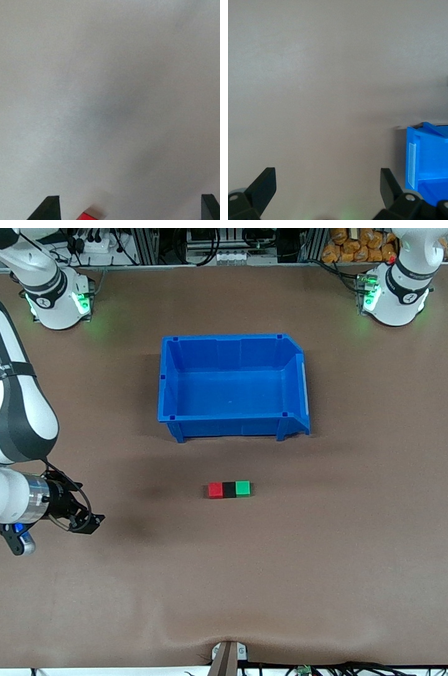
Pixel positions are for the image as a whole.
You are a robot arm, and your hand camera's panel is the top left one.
Now find how far the surface at (84, 0) is from the surface at (97, 201). [inches] Tell me briefly. Answer: Looks like 12.6 inches.
Estimate the distance from the camera to the surface at (158, 77). [inches] Tell me briefly. Answer: Roughly 12.2 inches from the viewpoint.
depth from camera for the surface at (84, 0)
[inches] Tell me briefly. Answer: About 11.4 inches.
How far is the surface at (104, 164) from me, looking through this camera? [inches] Tell me briefly. Answer: About 15.2 inches.
Can you tell me whether the surface at (163, 18) or the surface at (29, 83) is closer to the camera? Tell me briefly. Answer: The surface at (163, 18), I think.
I'd like to know which is nearer the camera: the surface at (97, 201) or the surface at (131, 148). Tell me briefly. Answer: That's the surface at (131, 148).
Please estimate how far the surface at (104, 164) lies from the surface at (163, 18). [inches] Tell me briefly. Answer: Looks like 9.2 inches.
What distance separates the surface at (158, 77) from the surface at (131, 148)? [inches] Tell me briefly. Answer: Somewhere around 4.7 inches.
